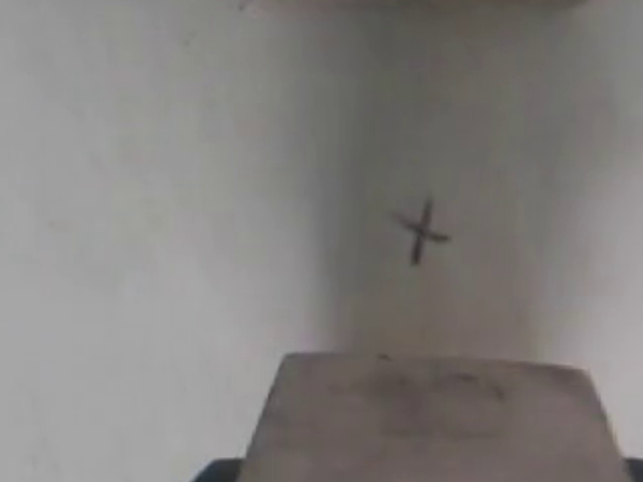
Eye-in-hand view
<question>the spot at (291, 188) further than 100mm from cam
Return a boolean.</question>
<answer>true</answer>
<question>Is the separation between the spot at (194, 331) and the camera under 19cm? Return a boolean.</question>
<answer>true</answer>
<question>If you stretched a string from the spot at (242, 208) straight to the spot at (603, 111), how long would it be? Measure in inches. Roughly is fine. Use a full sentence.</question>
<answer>The actual distance between the spot at (242, 208) and the spot at (603, 111) is close to 2in.</answer>
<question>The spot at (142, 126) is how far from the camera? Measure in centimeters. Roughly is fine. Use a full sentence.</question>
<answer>From where the picture was taken, the spot at (142, 126) is about 15cm away.</answer>
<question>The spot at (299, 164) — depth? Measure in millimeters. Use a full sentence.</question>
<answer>The spot at (299, 164) has a depth from the camera of 146mm.</answer>
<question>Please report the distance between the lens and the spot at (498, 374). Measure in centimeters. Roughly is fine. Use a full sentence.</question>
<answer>In this image, the depth of the spot at (498, 374) is roughly 12cm.</answer>
